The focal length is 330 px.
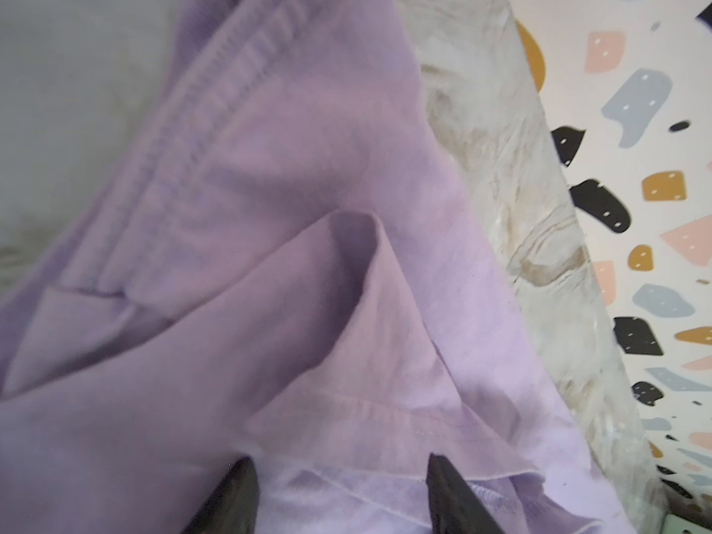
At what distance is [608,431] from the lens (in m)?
0.29

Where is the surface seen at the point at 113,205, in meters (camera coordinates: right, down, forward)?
(-0.054, -0.012, 0.073)

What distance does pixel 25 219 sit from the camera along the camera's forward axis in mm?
65

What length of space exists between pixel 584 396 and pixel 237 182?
280 mm

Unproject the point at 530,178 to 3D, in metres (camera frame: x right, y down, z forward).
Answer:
(0.091, -0.043, 0.182)

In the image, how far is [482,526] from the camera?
0.212 feet

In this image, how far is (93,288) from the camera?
71 mm

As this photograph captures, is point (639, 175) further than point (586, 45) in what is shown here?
Yes

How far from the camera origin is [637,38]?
163 millimetres

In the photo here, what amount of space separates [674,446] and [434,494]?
1.638 ft

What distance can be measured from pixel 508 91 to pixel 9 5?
0.568 ft

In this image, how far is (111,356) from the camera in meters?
0.07

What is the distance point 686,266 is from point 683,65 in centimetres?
13.2

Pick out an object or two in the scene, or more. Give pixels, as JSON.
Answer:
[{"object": "lavender t-shirt", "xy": [286, 294]}]

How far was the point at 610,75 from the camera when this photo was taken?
0.586 feet

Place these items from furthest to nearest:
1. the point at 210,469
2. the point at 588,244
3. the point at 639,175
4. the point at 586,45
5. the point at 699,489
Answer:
the point at 699,489 > the point at 588,244 > the point at 639,175 > the point at 586,45 > the point at 210,469

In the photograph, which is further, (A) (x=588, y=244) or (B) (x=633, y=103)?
(A) (x=588, y=244)

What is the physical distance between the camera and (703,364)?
0.29 m
